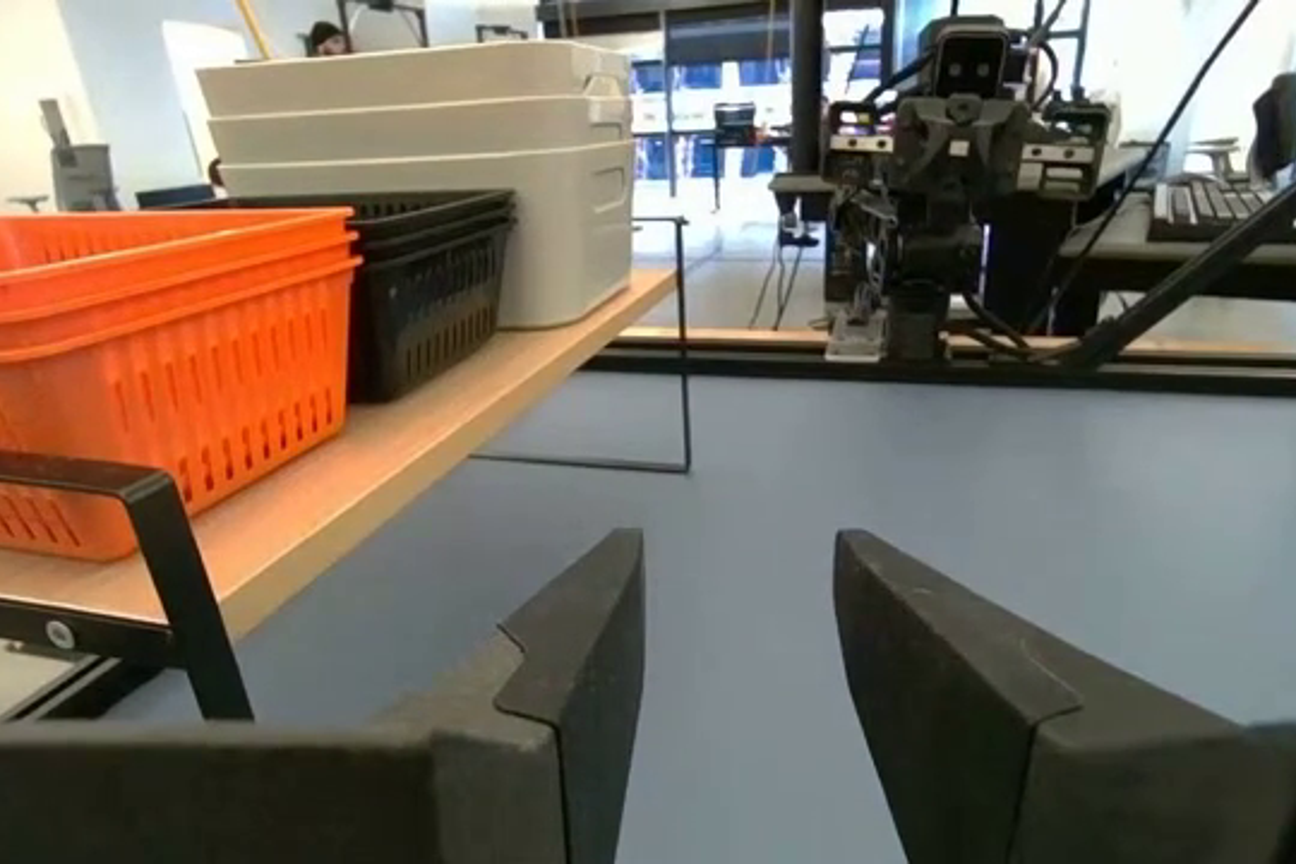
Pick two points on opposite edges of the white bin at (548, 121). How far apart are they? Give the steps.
Actual size ≈ 20.8 cm
Opposite edges: (216, 144), (630, 117)
Size in the image = √((630 - 216)² + (144 - 117)²) = 415 px
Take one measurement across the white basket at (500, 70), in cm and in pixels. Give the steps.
Actual size ≈ 20.7 cm
Opposite edges: (203, 88), (627, 65)
Size in the image = √((627 - 203)² + (88 - 65)²) = 425 px
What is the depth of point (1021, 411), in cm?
67.9
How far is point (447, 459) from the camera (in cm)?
26.9
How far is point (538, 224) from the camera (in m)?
0.367
